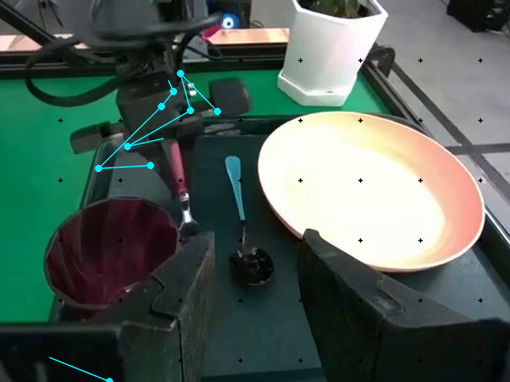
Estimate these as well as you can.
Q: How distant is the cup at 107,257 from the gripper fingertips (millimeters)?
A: Roughly 208 millimetres.
